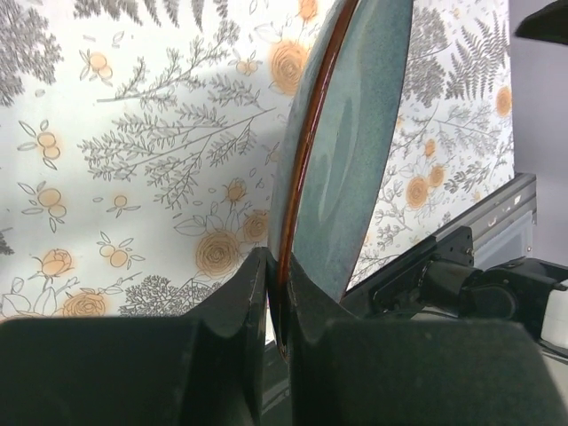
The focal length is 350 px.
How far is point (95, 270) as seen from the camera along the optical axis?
0.807 ft

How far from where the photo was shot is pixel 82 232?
238 millimetres

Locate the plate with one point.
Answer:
(341, 152)

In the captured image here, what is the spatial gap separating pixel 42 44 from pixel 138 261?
0.502ft

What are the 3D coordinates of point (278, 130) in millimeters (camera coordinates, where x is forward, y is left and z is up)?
(306, -1, 75)

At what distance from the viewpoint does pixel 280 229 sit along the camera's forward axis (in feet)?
0.387

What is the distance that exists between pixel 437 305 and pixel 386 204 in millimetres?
143

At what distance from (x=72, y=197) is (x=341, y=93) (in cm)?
18.5

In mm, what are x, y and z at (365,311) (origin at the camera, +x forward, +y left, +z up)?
(405, -103, -110)

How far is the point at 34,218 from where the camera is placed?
0.728 feet

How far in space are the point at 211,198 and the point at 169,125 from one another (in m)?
0.065

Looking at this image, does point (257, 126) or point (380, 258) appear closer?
point (257, 126)

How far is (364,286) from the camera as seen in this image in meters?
0.397

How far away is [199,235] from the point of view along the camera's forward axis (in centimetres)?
28.3

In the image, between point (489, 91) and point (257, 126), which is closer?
point (257, 126)

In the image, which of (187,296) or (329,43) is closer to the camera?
(329,43)

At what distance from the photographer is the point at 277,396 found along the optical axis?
1.157ft

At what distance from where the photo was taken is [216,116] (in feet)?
0.901
